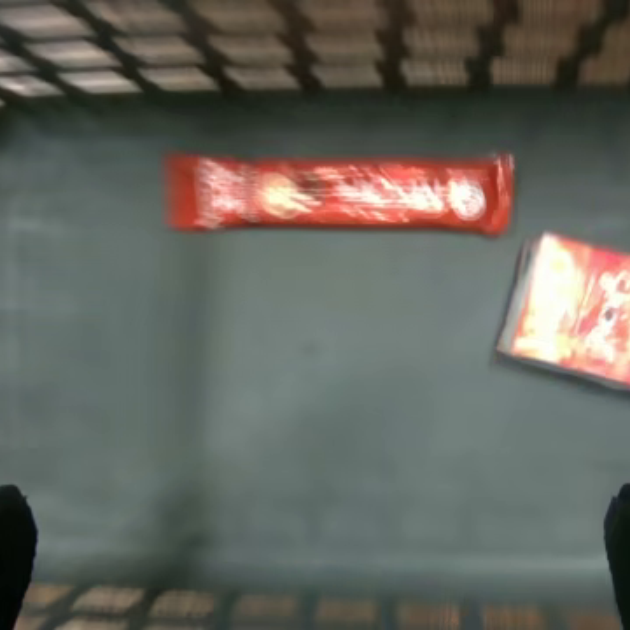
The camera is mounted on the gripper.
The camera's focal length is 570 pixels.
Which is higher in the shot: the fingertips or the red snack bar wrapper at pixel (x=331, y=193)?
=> In the shot, the red snack bar wrapper at pixel (x=331, y=193) appears higher than the fingertips.
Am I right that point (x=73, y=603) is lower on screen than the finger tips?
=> Yes.
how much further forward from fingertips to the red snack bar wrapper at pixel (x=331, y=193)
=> It's 7.3 inches.
